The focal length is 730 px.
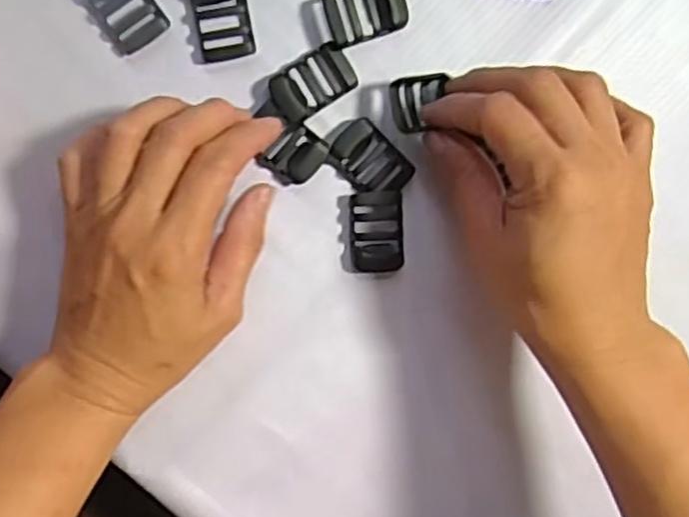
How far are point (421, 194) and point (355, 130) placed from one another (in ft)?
0.143

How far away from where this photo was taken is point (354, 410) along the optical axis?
36.8cm

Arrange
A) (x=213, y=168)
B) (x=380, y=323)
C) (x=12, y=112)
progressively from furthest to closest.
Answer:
(x=380, y=323)
(x=12, y=112)
(x=213, y=168)

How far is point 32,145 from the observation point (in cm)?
32.5

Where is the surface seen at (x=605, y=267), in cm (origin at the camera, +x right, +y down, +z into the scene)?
(9.7, 0.3, 28.4)

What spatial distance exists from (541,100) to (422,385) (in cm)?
15.2

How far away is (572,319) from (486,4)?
0.501ft

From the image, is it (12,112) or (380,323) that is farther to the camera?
(380,323)

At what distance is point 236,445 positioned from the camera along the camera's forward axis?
0.363m

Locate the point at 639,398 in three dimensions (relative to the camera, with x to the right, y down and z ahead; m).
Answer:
(0.107, 0.051, 0.282)

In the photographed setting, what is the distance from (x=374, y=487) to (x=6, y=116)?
9.93 inches

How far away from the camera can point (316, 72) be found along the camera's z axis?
0.334 metres

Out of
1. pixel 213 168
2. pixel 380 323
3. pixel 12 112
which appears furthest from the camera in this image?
pixel 380 323

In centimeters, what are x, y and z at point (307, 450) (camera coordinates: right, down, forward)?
(-1.9, 9.4, 36.7)

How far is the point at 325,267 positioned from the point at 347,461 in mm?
99

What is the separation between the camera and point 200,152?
0.934 feet

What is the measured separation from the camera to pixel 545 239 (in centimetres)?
28.4

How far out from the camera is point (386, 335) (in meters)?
0.366

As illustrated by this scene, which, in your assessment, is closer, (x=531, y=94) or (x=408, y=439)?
(x=531, y=94)

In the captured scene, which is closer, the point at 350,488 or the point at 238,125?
the point at 238,125

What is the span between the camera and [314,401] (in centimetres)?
36.3

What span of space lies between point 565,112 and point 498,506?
20.3 centimetres

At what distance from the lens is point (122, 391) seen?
28.7cm
